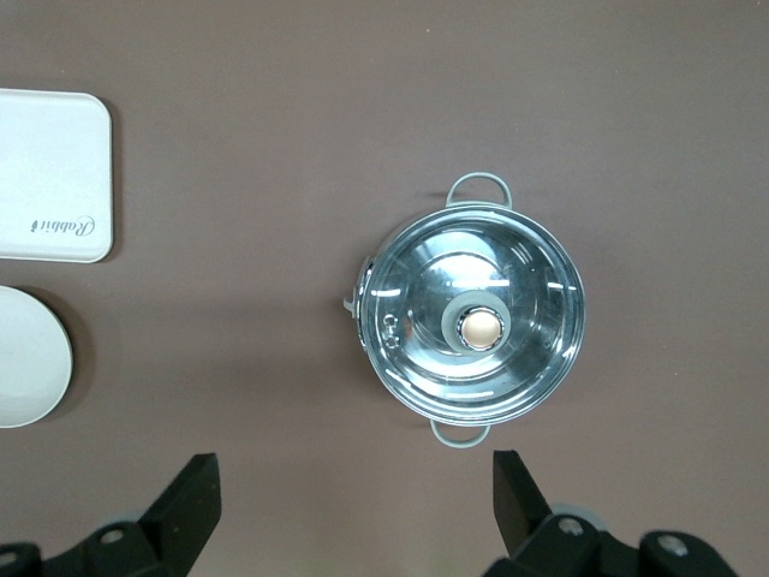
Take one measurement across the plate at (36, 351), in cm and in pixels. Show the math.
Actual size ≈ 17.0 cm
Opposite edges: (36, 299), (36, 421)
Size in the image = 421 - 299 = 122 px
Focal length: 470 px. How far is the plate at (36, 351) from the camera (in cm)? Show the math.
Distance from the camera = focal length × actual size / size in the image = 470 × 17.0 / 122 = 65.5 cm
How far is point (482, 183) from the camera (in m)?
0.61
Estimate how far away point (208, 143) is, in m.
0.61
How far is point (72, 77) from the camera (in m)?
0.60
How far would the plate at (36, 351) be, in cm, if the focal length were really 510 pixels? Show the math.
Distance from the camera = focal length × actual size / size in the image = 510 × 17.0 / 122 = 71.1 cm
